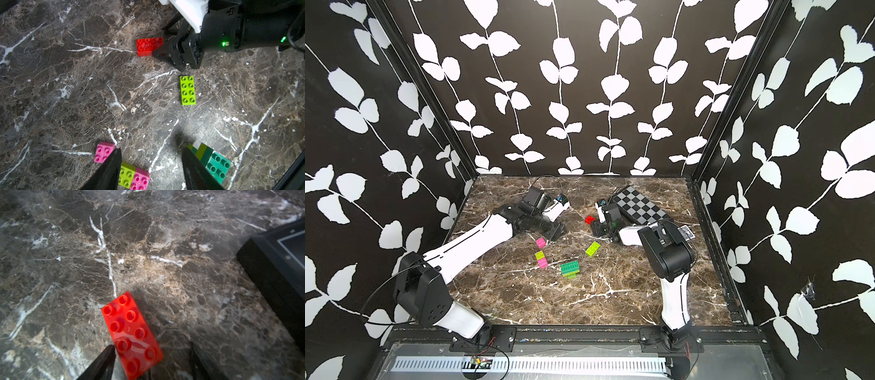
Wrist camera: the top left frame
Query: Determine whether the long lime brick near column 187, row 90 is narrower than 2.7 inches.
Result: Yes
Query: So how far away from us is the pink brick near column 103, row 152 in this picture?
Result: 8.4 inches, roughly.
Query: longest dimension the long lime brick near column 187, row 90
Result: That's around 2.5 inches.
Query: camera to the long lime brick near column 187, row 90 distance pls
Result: About 9.8 inches from the camera.
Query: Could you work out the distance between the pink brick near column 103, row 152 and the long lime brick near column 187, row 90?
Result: Close to 8.6 inches.
